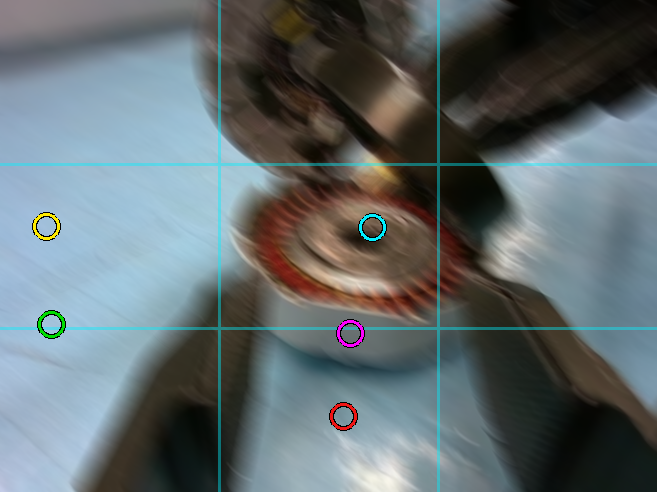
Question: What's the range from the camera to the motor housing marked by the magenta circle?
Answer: 5.1 inches

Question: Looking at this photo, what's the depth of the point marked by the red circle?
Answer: 5.2 inches

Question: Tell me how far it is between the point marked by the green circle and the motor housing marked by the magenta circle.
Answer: 4.7 inches

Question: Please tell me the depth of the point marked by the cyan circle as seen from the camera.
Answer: 6.3 inches

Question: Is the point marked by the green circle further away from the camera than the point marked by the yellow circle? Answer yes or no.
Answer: No

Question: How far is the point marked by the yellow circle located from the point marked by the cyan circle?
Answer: 6.9 inches

